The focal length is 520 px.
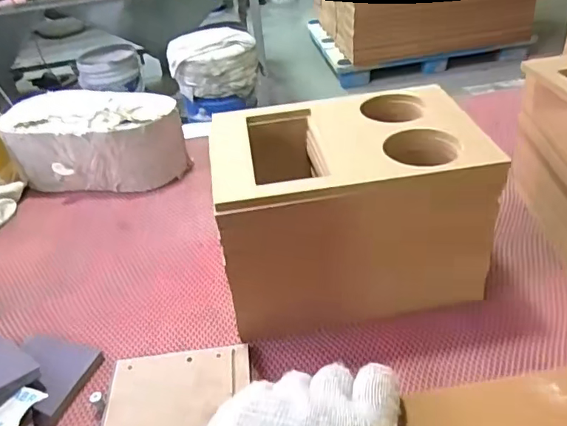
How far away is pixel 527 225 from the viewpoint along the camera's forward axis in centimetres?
68.4

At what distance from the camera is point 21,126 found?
2.627 ft

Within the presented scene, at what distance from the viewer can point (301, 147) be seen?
624 millimetres

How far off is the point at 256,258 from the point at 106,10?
2114 mm

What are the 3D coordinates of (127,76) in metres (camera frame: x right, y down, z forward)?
(-0.703, -0.614, 2.335)

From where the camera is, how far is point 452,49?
2.469 meters

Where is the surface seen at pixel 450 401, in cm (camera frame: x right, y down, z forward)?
(9.1, 10.3, 28.1)

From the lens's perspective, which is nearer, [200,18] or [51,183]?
[51,183]

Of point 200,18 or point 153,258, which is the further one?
point 200,18

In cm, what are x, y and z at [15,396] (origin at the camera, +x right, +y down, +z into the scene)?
(-26.3, 18.0, 50.6)

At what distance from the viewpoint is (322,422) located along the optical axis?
0.794 ft

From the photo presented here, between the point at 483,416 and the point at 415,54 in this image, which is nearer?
the point at 483,416

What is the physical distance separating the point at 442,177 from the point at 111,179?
53.4 centimetres

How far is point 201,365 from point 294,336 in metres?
0.105

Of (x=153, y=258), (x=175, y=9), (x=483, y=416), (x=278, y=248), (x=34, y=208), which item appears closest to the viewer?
(x=483, y=416)

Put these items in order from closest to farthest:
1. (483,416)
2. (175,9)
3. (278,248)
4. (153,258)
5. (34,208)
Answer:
(483,416), (278,248), (153,258), (34,208), (175,9)

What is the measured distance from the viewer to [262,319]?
1.809ft

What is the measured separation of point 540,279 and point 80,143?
2.186 feet

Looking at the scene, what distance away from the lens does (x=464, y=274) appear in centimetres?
55.6

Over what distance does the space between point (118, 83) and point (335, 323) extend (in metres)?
2.055

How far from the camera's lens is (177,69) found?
1.727 m

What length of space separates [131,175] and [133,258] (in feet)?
0.545

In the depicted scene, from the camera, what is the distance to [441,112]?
0.581 metres
